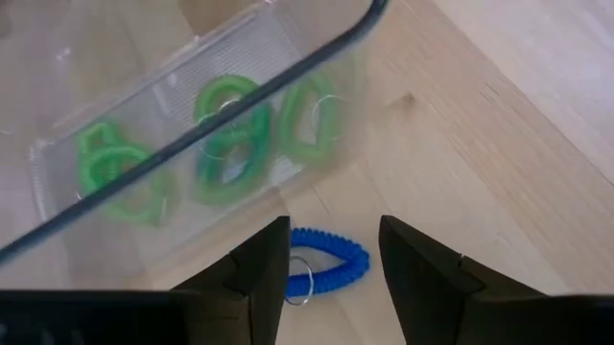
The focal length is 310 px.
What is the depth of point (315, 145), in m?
0.185
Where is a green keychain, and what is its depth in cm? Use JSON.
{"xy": [308, 153], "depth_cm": 18.4}
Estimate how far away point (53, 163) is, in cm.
22.6
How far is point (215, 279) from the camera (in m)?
0.060
